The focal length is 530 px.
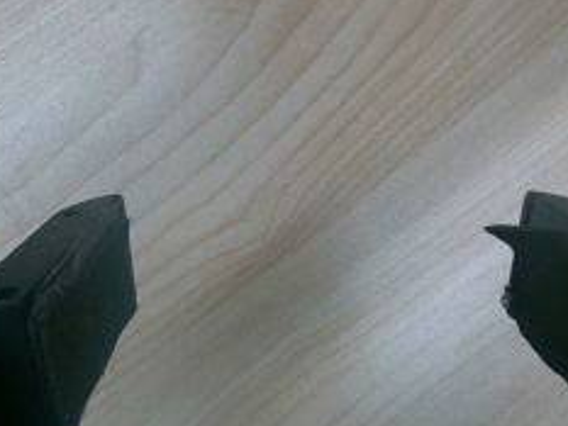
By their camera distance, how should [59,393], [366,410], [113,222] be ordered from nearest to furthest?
1. [59,393]
2. [113,222]
3. [366,410]

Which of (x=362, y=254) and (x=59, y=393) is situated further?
(x=362, y=254)

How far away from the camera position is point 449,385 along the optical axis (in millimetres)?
164

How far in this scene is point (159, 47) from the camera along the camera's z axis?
17.0 centimetres

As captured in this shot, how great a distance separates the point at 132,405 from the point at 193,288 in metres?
0.039

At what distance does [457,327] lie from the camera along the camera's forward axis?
0.546 feet

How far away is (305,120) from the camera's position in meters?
0.171

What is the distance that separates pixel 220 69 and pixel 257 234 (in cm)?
5.4

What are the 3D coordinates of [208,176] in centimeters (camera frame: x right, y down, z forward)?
(-2.3, -1.1, 16.6)

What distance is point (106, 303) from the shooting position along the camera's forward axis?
0.305 ft

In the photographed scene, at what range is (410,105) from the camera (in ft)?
0.571

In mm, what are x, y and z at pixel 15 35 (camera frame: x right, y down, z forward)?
(-83, -55, 167)

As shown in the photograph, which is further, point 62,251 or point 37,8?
point 37,8

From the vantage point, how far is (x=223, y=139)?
0.168m

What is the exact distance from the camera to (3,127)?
0.163 m

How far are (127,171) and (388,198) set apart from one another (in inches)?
3.24

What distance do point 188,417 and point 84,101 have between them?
103 millimetres

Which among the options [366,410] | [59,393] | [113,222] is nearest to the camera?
[59,393]

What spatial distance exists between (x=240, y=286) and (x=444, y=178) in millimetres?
74

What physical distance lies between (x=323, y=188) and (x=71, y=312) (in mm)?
102

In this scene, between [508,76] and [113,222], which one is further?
[508,76]

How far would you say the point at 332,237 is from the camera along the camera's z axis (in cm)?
16.7

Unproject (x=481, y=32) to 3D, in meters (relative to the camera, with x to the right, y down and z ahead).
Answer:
(0.066, -0.060, 0.179)
